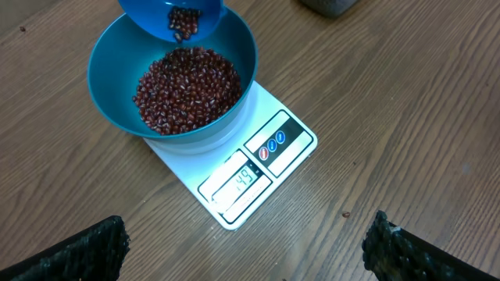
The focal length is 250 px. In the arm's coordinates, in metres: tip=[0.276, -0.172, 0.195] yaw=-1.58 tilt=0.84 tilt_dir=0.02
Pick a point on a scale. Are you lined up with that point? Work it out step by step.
Scale: at (231, 167)
Going straight down, the gripper lands at: (256, 239)
Error right in the image ≈ -0.028 m
Error up in the image ≈ 0.077 m
Image right, in the arm's axes = (cos(yaw), sin(yaw)) = (cos(-1.58), sin(-1.58)) = (-0.009, -1.000)
Image up, in the arm's axes = (-sin(yaw), cos(yaw)) = (1.000, -0.009)
Move = error right × image right + error up × image up = -0.028 × (-0.009, -1.000) + 0.077 × (1.000, -0.009) = (0.077, 0.027) m
Target = tip + move = (0.276, -0.172) + (0.077, 0.027) = (0.353, -0.145) m
Length of the move = √(0.077² + 0.027²) = 0.082 m
Lined up (within 0.02 m)? 0.082 ≥ 0.02, so no
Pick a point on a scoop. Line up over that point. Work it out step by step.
Scoop: at (148, 12)
Going straight down, the gripper lands at: (256, 239)
Error right in the image ≈ -0.114 m
Error up in the image ≈ 0.225 m
Image right, in the arm's axes = (cos(yaw), sin(yaw)) = (cos(-1.58), sin(-1.58)) = (-0.009, -1.000)
Image up, in the arm's axes = (-sin(yaw), cos(yaw)) = (1.000, -0.009)
Move = error right × image right + error up × image up = -0.114 × (-0.009, -1.000) + 0.225 × (1.000, -0.009) = (0.226, 0.112) m
Target = tip + move = (0.276, -0.172) + (0.226, 0.112) = (0.502, -0.060) m
Length of the move = √(0.226² + 0.112²) = 0.252 m
Lined up before moving (within 0.02 m)? 0.252 ≥ 0.02, so no
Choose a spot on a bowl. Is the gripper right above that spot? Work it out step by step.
Bowl: at (127, 49)
Going straight down, the gripper lands at: (256, 239)
Error right in the image ≈ -0.146 m
Error up in the image ≈ 0.199 m
Image right, in the arm's axes = (cos(yaw), sin(yaw)) = (cos(-1.58), sin(-1.58)) = (-0.009, -1.000)
Image up, in the arm's axes = (-sin(yaw), cos(yaw)) = (1.000, -0.009)
Move = error right × image right + error up × image up = -0.146 × (-0.009, -1.000) + 0.199 × (1.000, -0.009) = (0.200, 0.144) m
Target = tip + move = (0.276, -0.172) + (0.200, 0.144) = (0.476, -0.028) m
Length of the move = √(0.200² + 0.144²) = 0.246 m
Lined up (within 0.02 m)? 0.246 ≥ 0.02, so no
